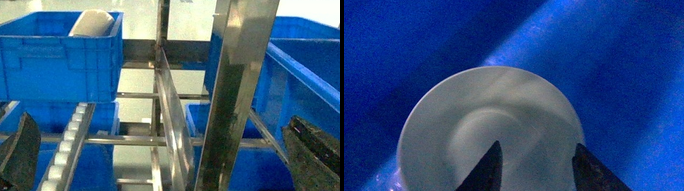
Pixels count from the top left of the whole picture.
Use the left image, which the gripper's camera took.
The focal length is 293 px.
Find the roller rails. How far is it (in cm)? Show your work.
Position in the image: (66, 149)
Endpoints: (56, 148), (78, 157)
Apparent size = sqrt((78 - 56)**2 + (157 - 148)**2) = 24 px
Actual size ~ 4.3 cm
Distance from the camera = focal length * actual size / apparent size = 293 * 4.3 / 24 = 52.5 cm
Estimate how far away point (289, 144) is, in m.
0.097
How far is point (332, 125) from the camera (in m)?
0.395
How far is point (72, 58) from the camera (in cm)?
65.4
